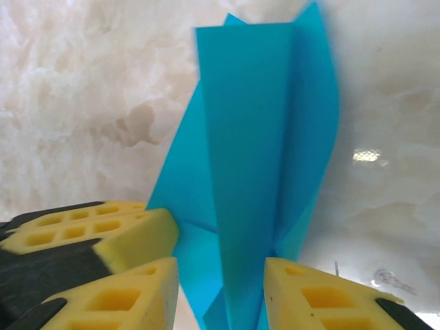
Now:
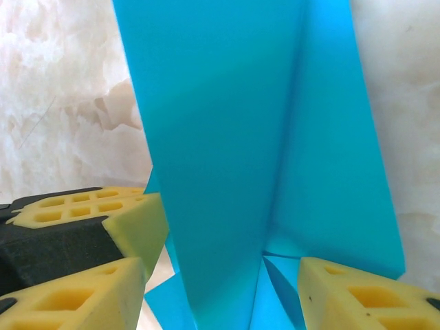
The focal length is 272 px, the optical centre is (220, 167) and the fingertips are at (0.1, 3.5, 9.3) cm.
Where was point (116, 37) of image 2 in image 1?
[135, 66]
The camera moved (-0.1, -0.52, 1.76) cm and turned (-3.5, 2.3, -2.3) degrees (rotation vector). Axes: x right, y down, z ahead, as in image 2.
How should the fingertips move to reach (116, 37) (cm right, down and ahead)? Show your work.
In image 1: (135, 66)
Lens distortion: small
With the camera's turn undone = (135, 66) rotated by (3.5, -2.3, 2.3) degrees = (125, 41)
Parallax in x = 125 − 116 = 9 px, too small to triangulate
Depth ≈ 15.5 cm
Right of the camera = (x − centre x) × depth / focal length = (116 − 220) × 15.5 / 272 = -5.9 cm
Down from the camera = (y − centre y) × depth / focal length = (37 − 167) × 15.5 / 272 = -7.4 cm
Offset = (right, down, depth) − fingertips = (-5.9, -7.4, 15.5) − (0.1, 3.5, 9.3) = (-6.0, -10.9, 6.2) cm
Between the fingers? no
